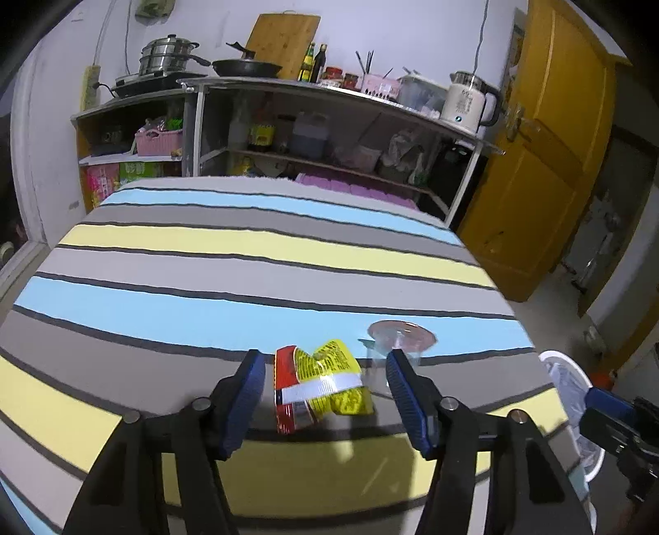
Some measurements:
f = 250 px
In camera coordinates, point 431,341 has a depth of 16 cm.
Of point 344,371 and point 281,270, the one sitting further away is point 281,270.
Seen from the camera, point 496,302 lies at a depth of 28 cm.
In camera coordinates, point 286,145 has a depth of 103 cm.
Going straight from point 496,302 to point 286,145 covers 109 cm.
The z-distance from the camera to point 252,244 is 25 cm.
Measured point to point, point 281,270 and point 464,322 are 19 cm apart.
